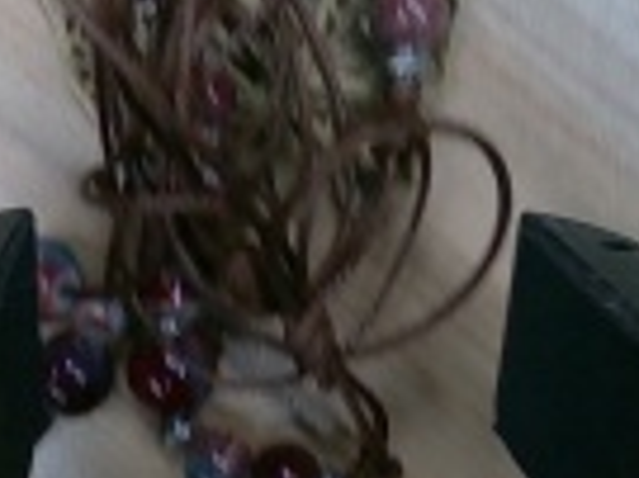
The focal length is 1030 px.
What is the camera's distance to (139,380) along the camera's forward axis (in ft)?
0.37

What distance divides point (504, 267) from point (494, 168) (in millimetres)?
12

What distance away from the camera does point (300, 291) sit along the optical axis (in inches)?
4.30

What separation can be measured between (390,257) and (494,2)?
0.03m

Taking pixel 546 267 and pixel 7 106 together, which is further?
pixel 7 106

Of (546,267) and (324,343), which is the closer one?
(546,267)

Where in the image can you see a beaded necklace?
(253, 134)

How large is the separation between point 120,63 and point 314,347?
0.04m

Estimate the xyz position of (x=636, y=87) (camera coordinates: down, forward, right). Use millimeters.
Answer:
(-17, 119, 34)

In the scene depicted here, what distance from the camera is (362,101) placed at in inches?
4.52

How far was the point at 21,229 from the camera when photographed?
9.1 cm

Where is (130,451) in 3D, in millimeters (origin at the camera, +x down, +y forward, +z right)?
(25, 120, -23)

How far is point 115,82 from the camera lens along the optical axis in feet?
0.34

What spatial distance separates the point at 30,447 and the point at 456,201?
56mm

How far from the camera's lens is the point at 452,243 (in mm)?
120

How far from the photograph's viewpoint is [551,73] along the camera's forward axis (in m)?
0.12

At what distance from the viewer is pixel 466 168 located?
119 millimetres

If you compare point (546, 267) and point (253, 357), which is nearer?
point (546, 267)
